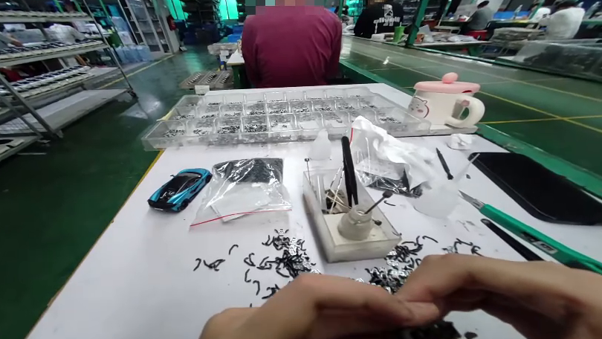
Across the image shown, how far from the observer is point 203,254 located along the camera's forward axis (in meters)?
0.228

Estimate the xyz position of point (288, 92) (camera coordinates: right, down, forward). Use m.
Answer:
(-0.035, -0.273, 0.639)

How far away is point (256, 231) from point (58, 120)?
100.56 inches

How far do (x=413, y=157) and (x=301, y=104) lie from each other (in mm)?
374

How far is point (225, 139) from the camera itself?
0.428m

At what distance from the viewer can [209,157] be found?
0.392m

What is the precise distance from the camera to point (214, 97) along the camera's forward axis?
620 millimetres

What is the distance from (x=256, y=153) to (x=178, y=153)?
141mm

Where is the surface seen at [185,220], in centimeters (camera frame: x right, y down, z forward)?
(-13.8, 8.0, 26.6)

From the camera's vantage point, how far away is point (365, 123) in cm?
32.6

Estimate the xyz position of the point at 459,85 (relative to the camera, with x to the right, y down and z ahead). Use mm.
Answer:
(287, -203, 469)

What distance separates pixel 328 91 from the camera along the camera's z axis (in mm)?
647

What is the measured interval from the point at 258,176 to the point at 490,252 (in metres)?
0.278

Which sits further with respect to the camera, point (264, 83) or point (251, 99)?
point (264, 83)

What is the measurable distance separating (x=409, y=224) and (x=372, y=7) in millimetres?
3125

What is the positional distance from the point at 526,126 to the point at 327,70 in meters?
0.761

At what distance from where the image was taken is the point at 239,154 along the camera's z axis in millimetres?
406

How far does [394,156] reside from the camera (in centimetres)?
31.8

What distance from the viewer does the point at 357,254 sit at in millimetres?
220
